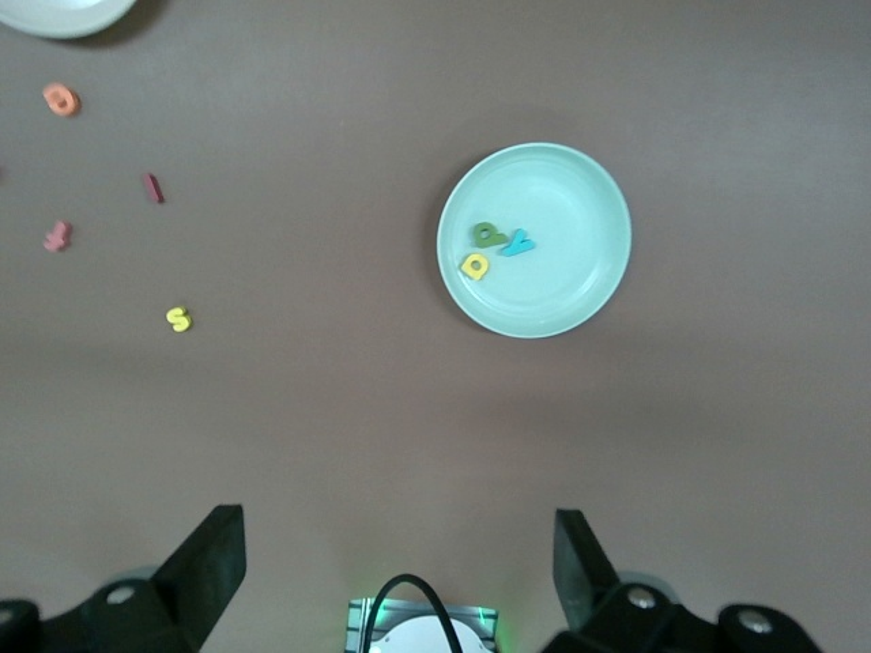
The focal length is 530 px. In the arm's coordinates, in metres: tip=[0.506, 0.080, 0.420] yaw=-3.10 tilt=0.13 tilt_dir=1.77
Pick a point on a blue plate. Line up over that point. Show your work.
Blue plate: pixel (549, 191)
Where the gripper would land: (416, 289)
Error right in the picture ≈ 0.138 m
Error up in the picture ≈ 0.102 m
Picture right, in the arm's axes = (cos(yaw), sin(yaw)) = (cos(-3.10), sin(-3.10)) = (-0.999, -0.042)
Picture up, in the arm's axes = (-sin(yaw), cos(yaw)) = (0.042, -0.999)
Move = error right × picture right + error up × picture up = 0.138 × (-0.999, -0.042) + 0.102 × (0.042, -0.999) = (-0.134, -0.108) m
Goal = tip + move = (0.506, 0.080) + (-0.134, -0.108) = (0.372, -0.028) m
Length of the move = √((-0.134)² + (-0.108)²) = 0.172 m
Lined up to begin with (within 0.02 m)? 0.172 ≥ 0.02, so no
